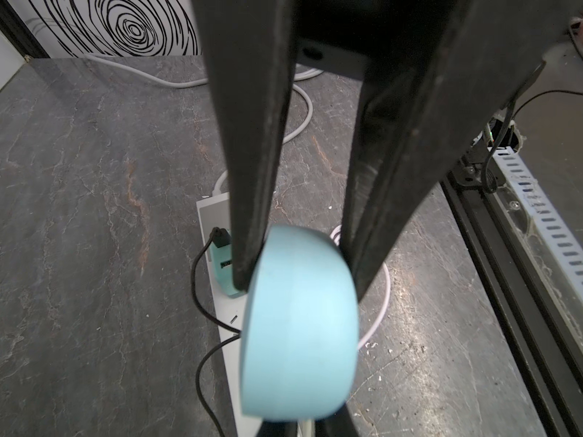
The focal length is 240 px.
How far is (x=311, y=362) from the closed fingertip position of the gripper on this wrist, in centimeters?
4.4

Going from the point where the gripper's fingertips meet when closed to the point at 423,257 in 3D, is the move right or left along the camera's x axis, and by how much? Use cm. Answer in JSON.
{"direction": "right", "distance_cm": 14.9}

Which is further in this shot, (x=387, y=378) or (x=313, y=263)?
(x=387, y=378)

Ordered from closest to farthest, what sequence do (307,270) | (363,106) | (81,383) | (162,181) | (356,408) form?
(307,270) → (363,106) → (356,408) → (81,383) → (162,181)

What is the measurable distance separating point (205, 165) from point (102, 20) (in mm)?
419

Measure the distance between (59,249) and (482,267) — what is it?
1.598 feet

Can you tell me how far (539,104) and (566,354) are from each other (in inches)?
15.70

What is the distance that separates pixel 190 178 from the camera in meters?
0.346

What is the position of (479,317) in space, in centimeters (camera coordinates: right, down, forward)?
(19.6, 9.6, 24.1)

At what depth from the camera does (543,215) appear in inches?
11.65

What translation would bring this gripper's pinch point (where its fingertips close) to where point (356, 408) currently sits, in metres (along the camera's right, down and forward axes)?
(0.052, 0.105, 0.115)

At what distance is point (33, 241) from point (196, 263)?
0.653 feet

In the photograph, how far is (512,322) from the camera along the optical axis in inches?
9.34

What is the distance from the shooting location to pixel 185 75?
0.469m

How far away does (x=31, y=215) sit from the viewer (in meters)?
0.325

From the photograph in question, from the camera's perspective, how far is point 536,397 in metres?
0.208

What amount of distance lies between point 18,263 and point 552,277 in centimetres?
59.9

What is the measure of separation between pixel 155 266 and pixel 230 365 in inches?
5.65

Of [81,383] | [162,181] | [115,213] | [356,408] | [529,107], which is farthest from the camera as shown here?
[529,107]

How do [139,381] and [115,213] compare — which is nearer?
[139,381]

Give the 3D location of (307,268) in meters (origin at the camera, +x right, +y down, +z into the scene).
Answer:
(0.004, 0.012, 0.064)

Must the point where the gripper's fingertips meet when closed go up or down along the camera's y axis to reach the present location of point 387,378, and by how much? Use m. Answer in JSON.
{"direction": "down", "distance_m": 0.087}

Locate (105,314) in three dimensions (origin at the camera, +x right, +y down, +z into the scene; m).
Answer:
(-0.189, 0.092, 0.260)

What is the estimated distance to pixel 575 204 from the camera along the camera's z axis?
303 mm

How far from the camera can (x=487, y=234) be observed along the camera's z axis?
28.6 cm

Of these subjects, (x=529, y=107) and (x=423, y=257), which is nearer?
(x=423, y=257)

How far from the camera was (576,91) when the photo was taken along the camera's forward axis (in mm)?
420
